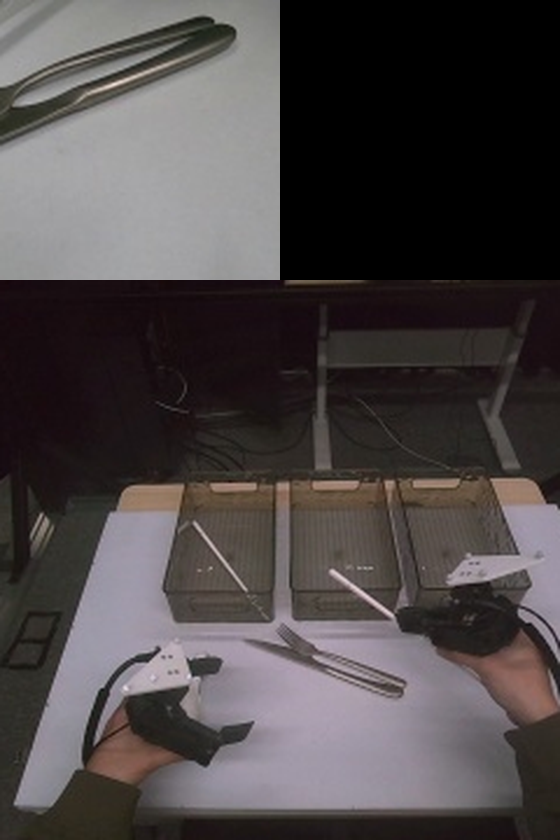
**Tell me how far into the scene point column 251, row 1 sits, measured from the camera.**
13 inches

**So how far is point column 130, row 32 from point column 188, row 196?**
5 inches

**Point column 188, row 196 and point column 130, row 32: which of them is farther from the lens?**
point column 130, row 32

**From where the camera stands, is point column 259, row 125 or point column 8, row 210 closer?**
point column 8, row 210

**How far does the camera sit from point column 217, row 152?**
9 inches

